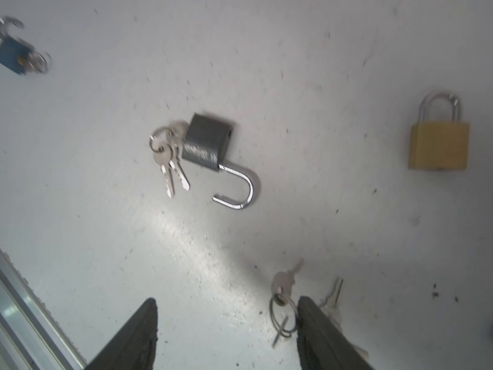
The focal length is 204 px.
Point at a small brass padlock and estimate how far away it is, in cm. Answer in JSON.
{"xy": [438, 144], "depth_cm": 11.0}
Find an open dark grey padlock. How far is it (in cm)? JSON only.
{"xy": [208, 137], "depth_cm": 14.0}
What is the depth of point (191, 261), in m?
0.154
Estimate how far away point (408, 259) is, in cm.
12.1
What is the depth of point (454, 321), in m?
0.114
